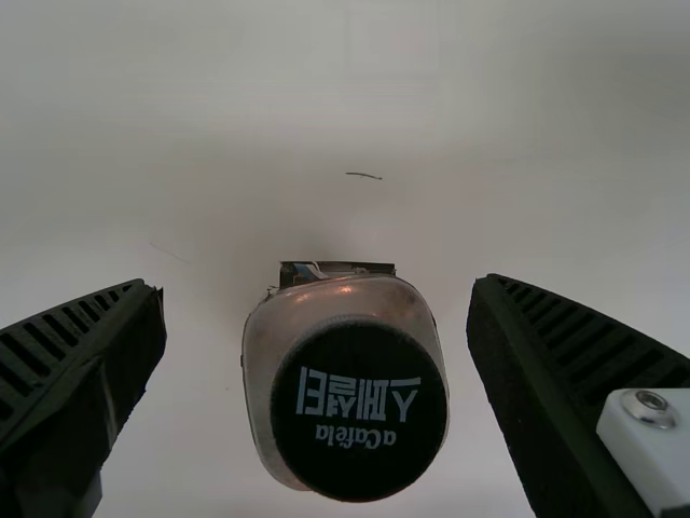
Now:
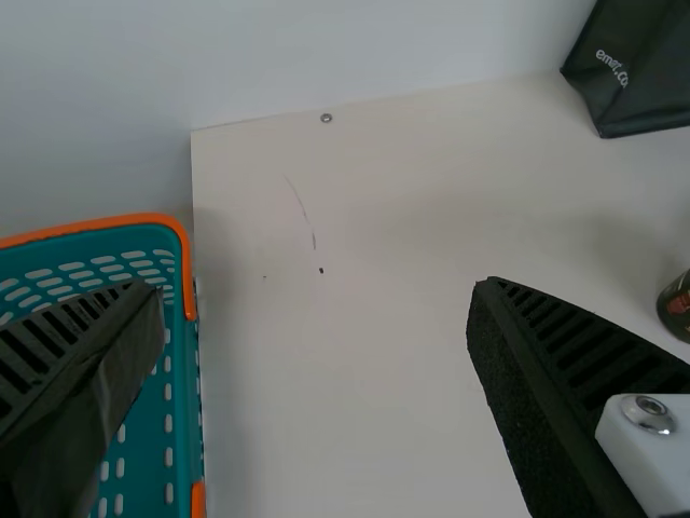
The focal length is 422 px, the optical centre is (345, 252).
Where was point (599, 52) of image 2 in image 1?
out of view
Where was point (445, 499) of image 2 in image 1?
hidden
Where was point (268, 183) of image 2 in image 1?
out of view
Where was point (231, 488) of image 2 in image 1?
out of view
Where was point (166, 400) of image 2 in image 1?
out of view
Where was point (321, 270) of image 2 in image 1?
out of view
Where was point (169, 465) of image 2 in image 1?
out of view
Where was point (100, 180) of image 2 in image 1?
out of view
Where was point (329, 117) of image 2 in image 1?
out of view
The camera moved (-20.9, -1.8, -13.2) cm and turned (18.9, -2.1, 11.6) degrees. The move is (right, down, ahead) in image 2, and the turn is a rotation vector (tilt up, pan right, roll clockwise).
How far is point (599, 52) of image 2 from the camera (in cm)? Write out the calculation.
Same point in image 1: out of view, so can't triangulate
Estimated depth ~ 47.4 cm
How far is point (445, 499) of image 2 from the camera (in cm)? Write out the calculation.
Same point in image 1: hidden, so can't triangulate
Estimated depth ~ 33.6 cm
